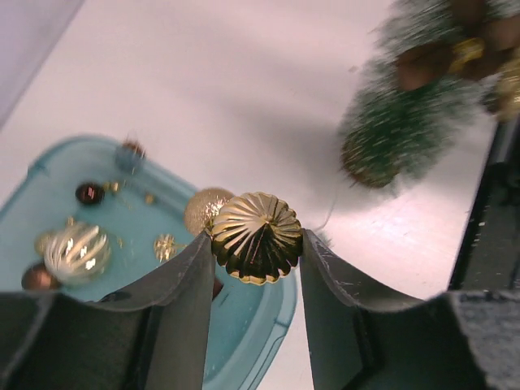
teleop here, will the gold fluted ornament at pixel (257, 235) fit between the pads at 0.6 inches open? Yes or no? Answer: no
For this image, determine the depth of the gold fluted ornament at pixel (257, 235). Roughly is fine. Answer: Looking through the camera, the gold fluted ornament at pixel (257, 235) is about 5 inches away.
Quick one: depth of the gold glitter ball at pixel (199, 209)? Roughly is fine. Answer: In this image, the depth of the gold glitter ball at pixel (199, 209) is roughly 16 inches.
